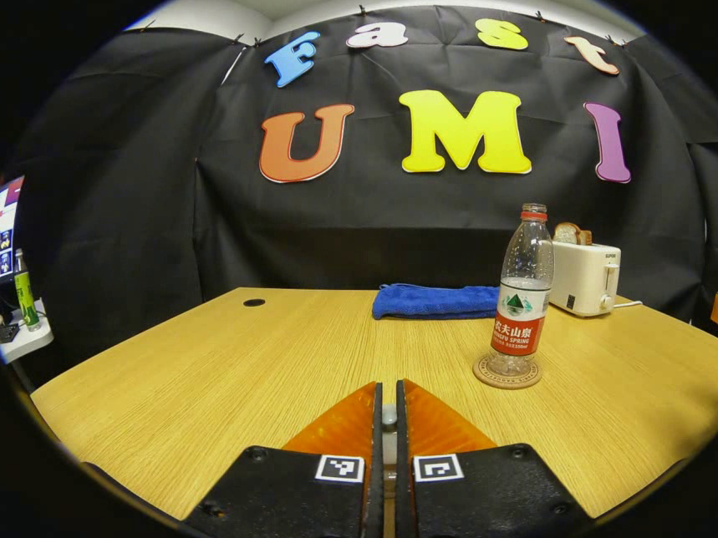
round coaster position in the image: (482, 376)
range to the folded blue towel (cm): 51
the surface at (233, 455) depth value (cm): 15
estimated depth of the wooden table at (236, 362) (cm): 31
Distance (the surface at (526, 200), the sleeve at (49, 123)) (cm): Not in the image
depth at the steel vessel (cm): Not found
